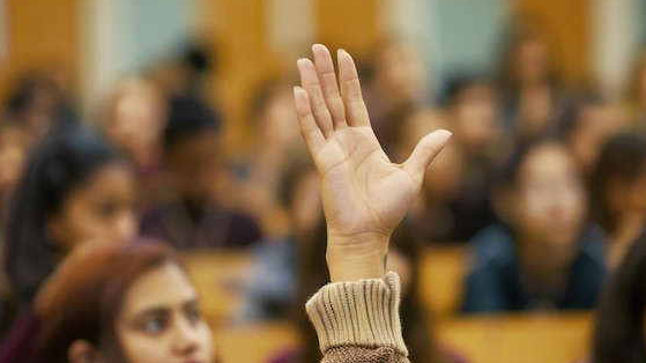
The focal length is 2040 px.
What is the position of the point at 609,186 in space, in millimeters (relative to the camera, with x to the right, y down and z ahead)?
(1060, 19, 7534)

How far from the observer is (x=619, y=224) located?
7.39 metres

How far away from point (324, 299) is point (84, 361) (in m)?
1.16

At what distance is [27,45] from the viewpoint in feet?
51.8

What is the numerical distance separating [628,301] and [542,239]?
2.81 meters

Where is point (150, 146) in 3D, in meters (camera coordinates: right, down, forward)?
(-0.92, -0.19, 10.84)

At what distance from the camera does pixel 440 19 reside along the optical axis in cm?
1558

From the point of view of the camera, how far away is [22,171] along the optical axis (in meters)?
5.88

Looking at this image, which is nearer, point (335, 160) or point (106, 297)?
point (335, 160)

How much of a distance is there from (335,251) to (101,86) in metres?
12.4

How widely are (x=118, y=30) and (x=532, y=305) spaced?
29.4 feet

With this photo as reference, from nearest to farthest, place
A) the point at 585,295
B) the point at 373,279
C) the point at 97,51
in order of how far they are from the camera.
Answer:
the point at 373,279
the point at 585,295
the point at 97,51

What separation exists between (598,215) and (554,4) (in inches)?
328

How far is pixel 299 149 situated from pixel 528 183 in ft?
3.23

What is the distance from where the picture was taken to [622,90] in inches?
548

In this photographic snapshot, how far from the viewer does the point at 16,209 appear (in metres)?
5.66

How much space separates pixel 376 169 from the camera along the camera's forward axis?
124 inches

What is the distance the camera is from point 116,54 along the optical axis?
1553 centimetres

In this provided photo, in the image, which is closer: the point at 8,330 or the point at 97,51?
the point at 8,330

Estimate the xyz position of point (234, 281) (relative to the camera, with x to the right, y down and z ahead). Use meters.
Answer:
(-0.33, 0.38, 7.66)

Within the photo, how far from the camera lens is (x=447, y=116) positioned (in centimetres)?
1195

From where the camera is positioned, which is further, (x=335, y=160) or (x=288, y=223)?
(x=288, y=223)

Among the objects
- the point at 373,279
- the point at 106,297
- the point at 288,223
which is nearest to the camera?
the point at 373,279
